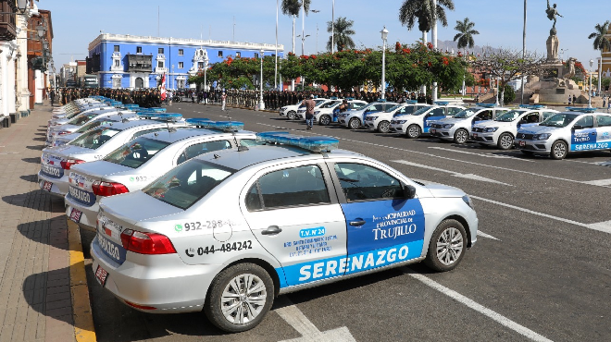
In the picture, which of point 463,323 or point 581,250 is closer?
point 463,323

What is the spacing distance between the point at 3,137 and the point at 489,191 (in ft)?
61.1

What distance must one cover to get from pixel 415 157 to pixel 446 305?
43.6 feet

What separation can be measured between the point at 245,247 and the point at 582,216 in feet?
24.0

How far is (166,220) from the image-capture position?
5.06 metres

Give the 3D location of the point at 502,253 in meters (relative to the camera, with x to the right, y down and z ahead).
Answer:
(2.57, 1.08, 7.98)

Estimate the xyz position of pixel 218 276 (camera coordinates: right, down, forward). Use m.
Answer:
(-0.74, 0.90, 5.19)

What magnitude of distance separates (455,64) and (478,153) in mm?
20663

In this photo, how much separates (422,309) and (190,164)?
2.74 meters

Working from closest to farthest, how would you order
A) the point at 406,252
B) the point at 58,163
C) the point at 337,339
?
the point at 337,339, the point at 406,252, the point at 58,163

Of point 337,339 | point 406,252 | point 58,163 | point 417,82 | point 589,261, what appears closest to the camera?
point 337,339

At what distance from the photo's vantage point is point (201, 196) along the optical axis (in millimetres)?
5379

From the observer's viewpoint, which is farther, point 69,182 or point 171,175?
point 69,182

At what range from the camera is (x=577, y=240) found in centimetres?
876

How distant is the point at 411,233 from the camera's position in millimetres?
6535

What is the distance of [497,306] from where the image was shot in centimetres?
609

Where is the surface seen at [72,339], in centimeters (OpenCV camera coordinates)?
(-193, 140, 507)

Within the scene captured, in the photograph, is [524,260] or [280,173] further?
[524,260]

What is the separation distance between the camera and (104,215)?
5609 mm

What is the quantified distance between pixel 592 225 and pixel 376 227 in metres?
5.25

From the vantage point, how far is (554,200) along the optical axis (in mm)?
11922

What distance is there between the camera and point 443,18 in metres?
56.3

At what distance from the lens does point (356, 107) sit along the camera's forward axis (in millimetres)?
33438
